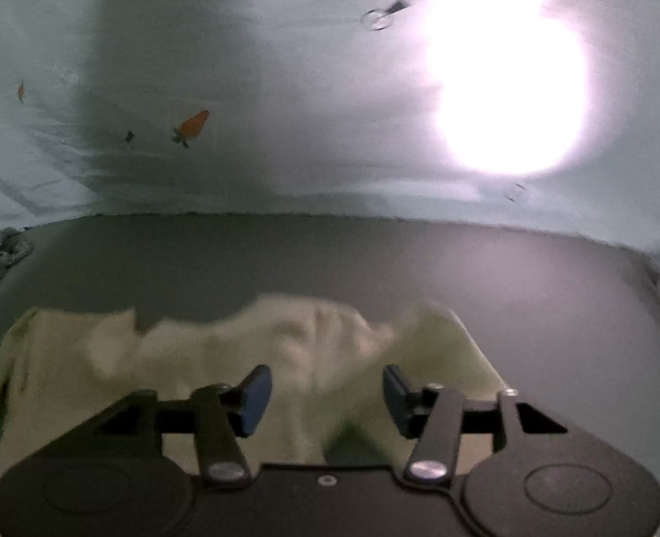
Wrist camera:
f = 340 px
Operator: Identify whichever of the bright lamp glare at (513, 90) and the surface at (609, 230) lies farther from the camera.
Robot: the surface at (609, 230)
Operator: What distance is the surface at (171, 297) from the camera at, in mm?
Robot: 395mm
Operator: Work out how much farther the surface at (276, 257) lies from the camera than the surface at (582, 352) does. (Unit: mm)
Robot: 151mm
